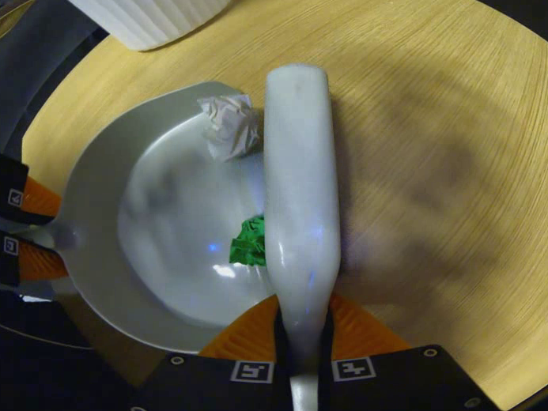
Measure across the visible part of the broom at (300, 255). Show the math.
True size ≈ 3.4 cm
Edges: (267, 257), (340, 254)
Size in pixels = sqrt((340 - 267)^2 + (257 - 254)^2) = 73 px
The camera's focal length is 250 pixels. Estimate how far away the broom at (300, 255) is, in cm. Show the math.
Distance from the camera = focal length * true size / size in pixels = 250 * 3.4 / 73 = 11.6 cm
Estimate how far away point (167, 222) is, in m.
0.176
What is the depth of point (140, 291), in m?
0.160
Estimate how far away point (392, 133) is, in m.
0.161
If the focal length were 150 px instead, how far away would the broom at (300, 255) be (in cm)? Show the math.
Distance from the camera = focal length * true size / size in pixels = 150 * 3.4 / 73 = 7.0 cm
